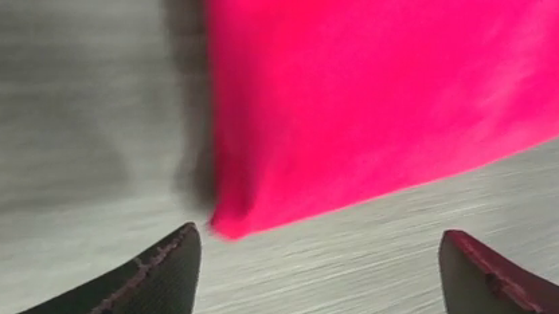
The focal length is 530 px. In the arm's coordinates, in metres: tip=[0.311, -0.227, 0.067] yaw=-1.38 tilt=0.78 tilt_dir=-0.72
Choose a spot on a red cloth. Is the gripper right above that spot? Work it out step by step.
Red cloth: pixel (407, 0)
Where the gripper would land: (270, 202)
Offset right in the image ~ 0.057 m
Offset up in the image ~ 0.058 m
Image right, in the arm's axes = (cos(yaw), sin(yaw)) = (cos(-1.38), sin(-1.38)) = (0.190, -0.982)
Image up, in the arm's axes = (-sin(yaw), cos(yaw)) = (0.982, 0.190)
Move = offset right * image right + offset up * image up = 0.057 * (0.190, -0.982) + 0.058 * (0.982, 0.190) = (0.068, -0.045) m
Target = tip + move = (0.311, -0.227) + (0.068, -0.045) = (0.379, -0.272) m
Length of the move = sqrt(0.068**2 + (-0.045)**2) = 0.082 m
Lined up (within 0.02 m)? 0.082 >= 0.02, so no
